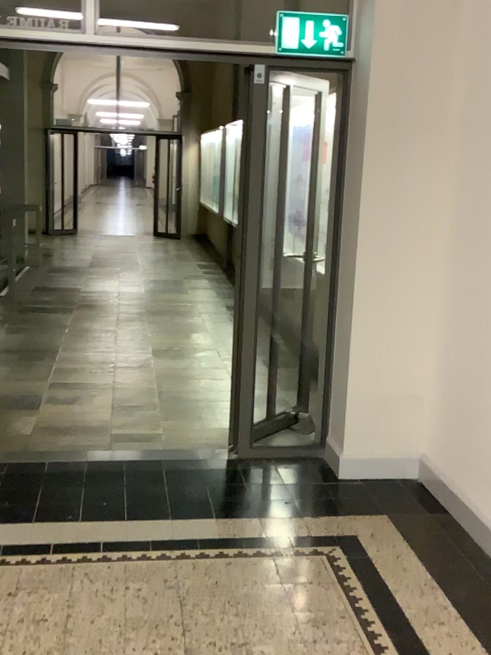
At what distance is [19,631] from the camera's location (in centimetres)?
286

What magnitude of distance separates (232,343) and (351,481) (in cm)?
96

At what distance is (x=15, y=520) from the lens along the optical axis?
367cm

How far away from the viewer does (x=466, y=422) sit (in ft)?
13.0

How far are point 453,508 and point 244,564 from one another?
1136mm

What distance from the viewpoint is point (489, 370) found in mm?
3672

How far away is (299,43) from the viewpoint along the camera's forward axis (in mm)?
4221

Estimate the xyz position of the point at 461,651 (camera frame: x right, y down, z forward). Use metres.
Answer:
(0.73, 1.09, 2.85)

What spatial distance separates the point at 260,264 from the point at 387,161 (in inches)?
32.9

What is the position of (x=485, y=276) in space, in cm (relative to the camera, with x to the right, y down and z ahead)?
(107, -23, 374)

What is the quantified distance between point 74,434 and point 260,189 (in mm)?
1763

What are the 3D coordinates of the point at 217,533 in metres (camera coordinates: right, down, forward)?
(-0.12, 0.88, 3.64)

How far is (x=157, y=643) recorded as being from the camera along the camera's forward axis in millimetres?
2834

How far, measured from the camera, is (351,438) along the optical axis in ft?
14.3

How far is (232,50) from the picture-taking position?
4162 mm

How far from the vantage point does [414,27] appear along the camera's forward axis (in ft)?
13.1

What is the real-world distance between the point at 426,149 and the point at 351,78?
0.51 meters
